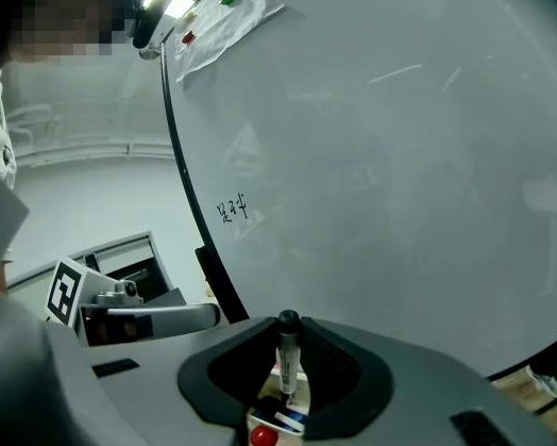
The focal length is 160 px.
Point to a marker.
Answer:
(288, 362)

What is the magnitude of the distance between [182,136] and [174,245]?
2170mm

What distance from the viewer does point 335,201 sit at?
0.439 feet

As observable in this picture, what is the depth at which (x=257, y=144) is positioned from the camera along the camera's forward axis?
0.16 meters

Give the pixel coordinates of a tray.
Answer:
[290,422]

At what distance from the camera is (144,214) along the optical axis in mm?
1773

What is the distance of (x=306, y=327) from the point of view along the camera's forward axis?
0.09m

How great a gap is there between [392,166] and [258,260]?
0.542 ft

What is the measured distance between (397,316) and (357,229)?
9.8 cm

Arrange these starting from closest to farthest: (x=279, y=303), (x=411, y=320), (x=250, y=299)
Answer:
(x=411, y=320) < (x=279, y=303) < (x=250, y=299)

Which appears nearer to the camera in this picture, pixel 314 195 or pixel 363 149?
pixel 363 149

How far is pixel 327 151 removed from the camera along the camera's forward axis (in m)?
0.13

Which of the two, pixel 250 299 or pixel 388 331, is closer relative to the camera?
pixel 388 331

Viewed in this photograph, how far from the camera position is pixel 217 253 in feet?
0.73

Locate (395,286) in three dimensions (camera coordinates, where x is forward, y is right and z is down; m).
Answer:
(0.115, 0.106, 0.056)

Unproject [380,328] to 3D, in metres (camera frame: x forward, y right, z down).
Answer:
(0.125, 0.104, 0.108)

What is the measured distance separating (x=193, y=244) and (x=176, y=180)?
1.02 m

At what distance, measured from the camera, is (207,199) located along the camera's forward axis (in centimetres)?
21.3

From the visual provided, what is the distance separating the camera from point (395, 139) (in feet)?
0.33
